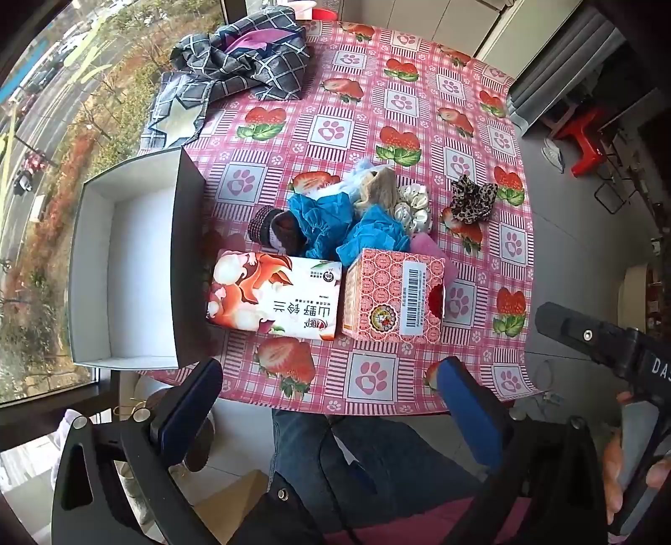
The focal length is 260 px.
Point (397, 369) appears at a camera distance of 344mm.
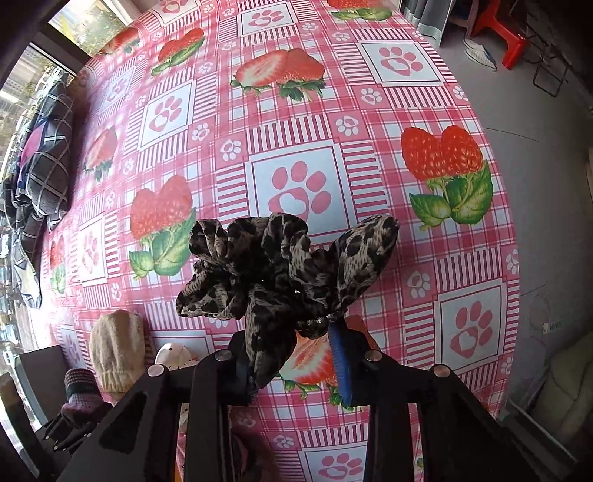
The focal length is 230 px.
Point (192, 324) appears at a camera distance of 164mm.
